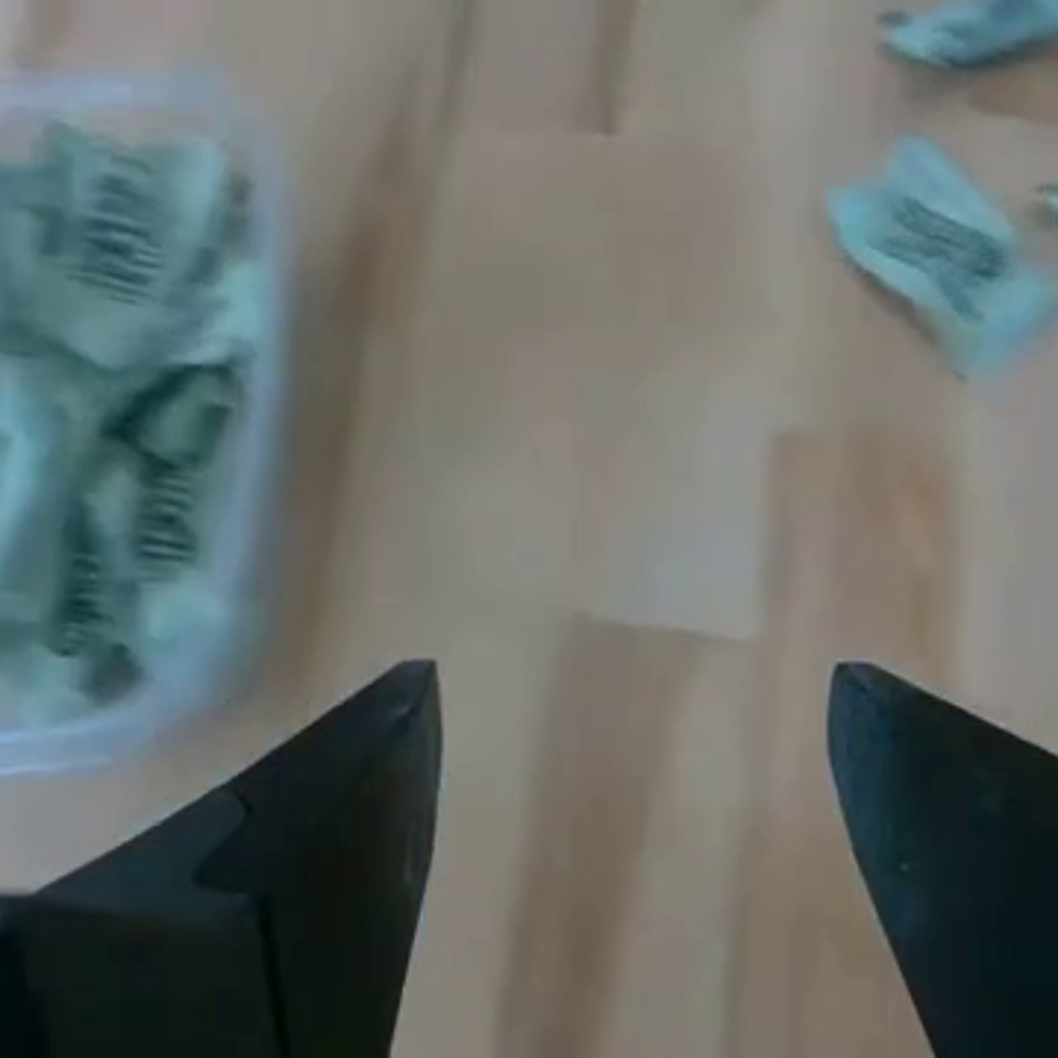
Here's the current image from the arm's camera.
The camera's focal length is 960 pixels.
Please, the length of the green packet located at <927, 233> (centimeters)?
5.3 centimetres
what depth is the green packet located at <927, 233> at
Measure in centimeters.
22.5 centimetres
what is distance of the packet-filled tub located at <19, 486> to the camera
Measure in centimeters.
17.6 centimetres
